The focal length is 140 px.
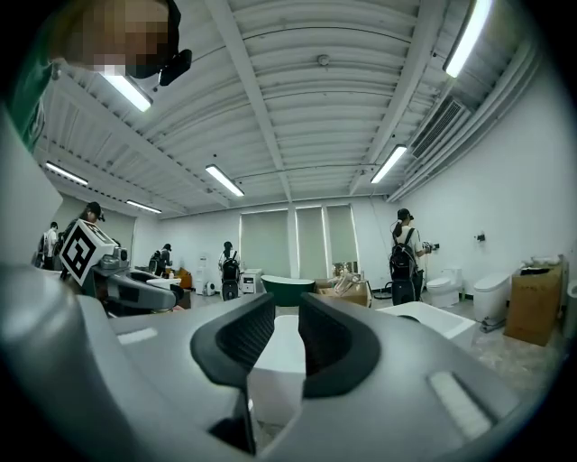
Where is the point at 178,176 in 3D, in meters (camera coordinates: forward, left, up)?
(2.199, 2.092, 0.972)

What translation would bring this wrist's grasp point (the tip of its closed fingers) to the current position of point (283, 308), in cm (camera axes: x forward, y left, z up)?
(263.0, 3.4, -175.9)

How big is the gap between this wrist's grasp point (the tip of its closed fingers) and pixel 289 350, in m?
1.004

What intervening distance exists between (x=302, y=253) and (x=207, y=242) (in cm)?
307.4

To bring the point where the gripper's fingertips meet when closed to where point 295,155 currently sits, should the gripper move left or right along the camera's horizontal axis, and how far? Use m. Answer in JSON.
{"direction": "right", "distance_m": 0.187}

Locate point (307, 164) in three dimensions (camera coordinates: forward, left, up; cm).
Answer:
(260.0, -45.3, 123.5)

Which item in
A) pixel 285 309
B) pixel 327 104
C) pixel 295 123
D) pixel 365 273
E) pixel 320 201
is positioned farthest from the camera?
pixel 320 201

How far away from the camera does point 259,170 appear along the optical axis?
2.703 m

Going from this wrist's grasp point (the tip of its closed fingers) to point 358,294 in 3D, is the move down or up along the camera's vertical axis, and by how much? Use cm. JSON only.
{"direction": "down", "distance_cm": 107.7}

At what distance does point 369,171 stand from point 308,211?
1.945 metres

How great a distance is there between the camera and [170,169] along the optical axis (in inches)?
77.89

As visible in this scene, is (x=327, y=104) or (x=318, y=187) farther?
(x=318, y=187)

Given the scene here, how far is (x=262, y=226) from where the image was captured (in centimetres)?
408.2

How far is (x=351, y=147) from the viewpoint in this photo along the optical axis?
6.853 ft

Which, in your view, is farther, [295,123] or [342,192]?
[342,192]

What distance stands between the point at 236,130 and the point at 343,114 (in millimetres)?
1523

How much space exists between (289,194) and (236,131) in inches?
81.64

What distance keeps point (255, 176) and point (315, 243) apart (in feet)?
7.715

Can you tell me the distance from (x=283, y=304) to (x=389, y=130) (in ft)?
12.314

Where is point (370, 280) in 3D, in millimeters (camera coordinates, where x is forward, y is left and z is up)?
(3179, -2271, -1459)

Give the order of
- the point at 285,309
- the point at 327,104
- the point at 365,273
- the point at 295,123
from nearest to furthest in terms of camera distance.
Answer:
1. the point at 327,104
2. the point at 295,123
3. the point at 285,309
4. the point at 365,273

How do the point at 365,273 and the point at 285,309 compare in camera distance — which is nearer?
the point at 285,309

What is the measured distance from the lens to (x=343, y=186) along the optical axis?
3492 mm

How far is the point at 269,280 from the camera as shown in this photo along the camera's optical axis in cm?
307.5

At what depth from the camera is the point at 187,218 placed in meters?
4.465

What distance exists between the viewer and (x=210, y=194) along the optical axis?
10.218ft

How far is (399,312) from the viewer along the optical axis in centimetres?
98.1
